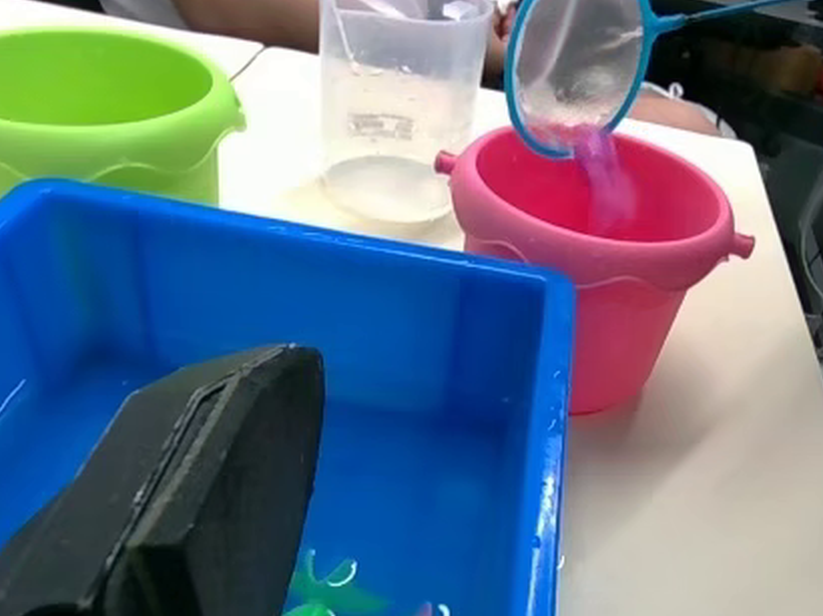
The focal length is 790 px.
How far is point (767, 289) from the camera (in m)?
0.469
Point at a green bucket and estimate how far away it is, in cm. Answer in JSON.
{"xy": [35, 95], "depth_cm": 34.2}
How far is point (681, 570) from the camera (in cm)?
29.5
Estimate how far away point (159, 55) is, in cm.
35.7
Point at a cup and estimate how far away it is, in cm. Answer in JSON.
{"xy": [400, 31], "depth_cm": 39.5}
